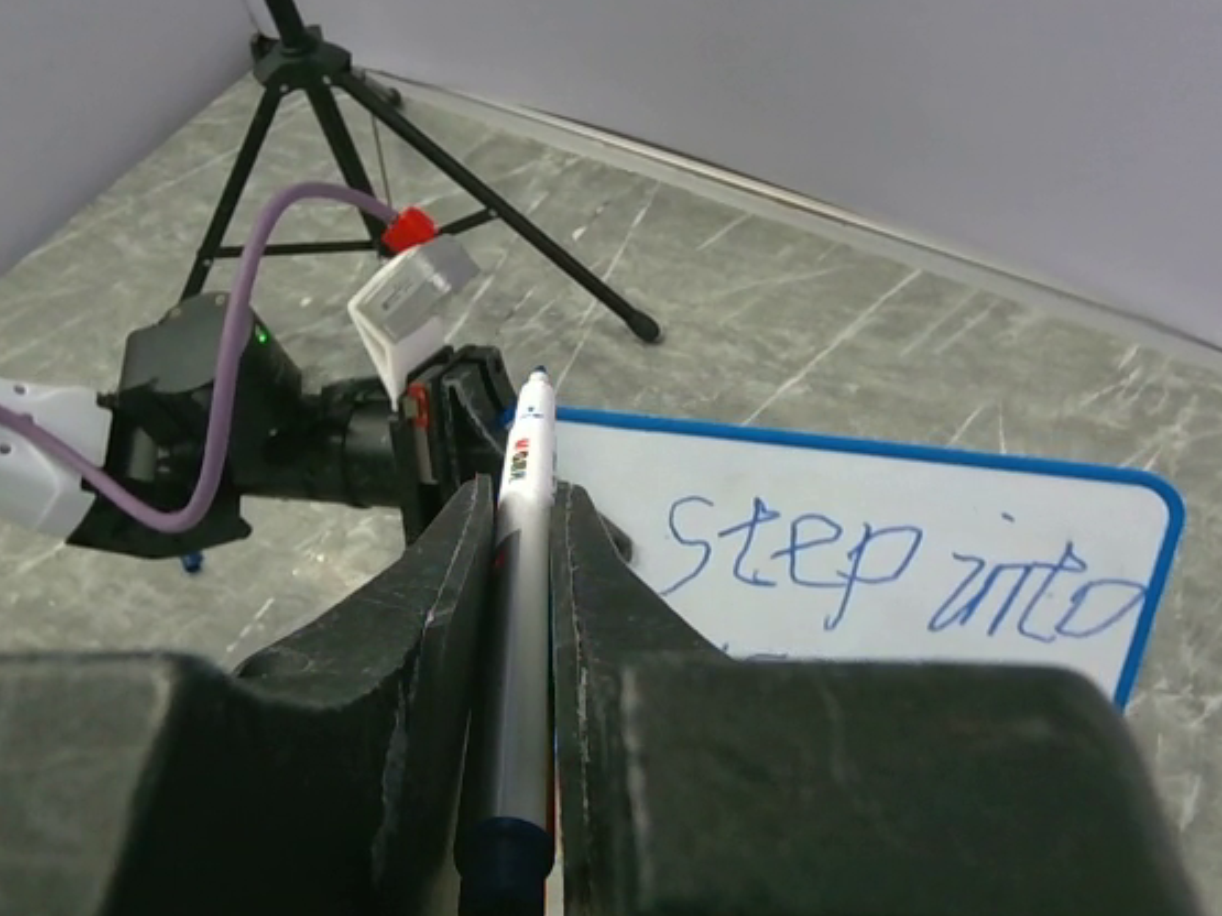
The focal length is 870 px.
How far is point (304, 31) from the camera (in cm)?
59.1
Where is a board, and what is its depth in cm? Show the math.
Position in the image: (795, 544)
Edges: (621, 527), (1161, 592)
Size in pixels = sqrt((1161 - 621)^2 + (592 - 527)^2) = 544 px
Real size: about 23.2 cm
Depth = focal length * real size / size in pixels = 870 * 23.2 / 544 = 37.1 cm
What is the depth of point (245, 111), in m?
0.966
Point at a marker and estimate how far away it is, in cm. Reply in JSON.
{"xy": [507, 784], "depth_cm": 8.8}
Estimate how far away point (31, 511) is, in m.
0.403
